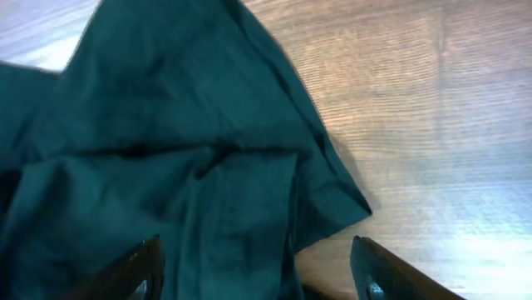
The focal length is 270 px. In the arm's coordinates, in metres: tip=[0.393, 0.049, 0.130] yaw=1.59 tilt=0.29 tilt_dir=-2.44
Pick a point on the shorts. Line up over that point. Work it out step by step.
Shorts: pixel (191, 167)
Where the gripper would land: (293, 163)
Gap right in the picture ≈ -0.084 m
Gap up in the picture ≈ -0.007 m
Picture right, in the arm's axes = (cos(yaw), sin(yaw)) = (cos(1.59), sin(1.59)) = (-0.019, 1.000)
Picture up, in the arm's axes = (-sin(yaw), cos(yaw)) = (-1.000, -0.019)
Move = gap right · picture right + gap up · picture up = -0.084 · (-0.019, 1.000) + (-0.007) · (-1.000, -0.019) = (0.009, -0.084) m
Target = tip + move = (0.393, 0.049) + (0.009, -0.084) = (0.402, -0.035) m
Length of the move = √(0.009² + (-0.084)²) = 0.084 m
Lined up already (within 0.02 m)? 0.084 ≥ 0.02, so no
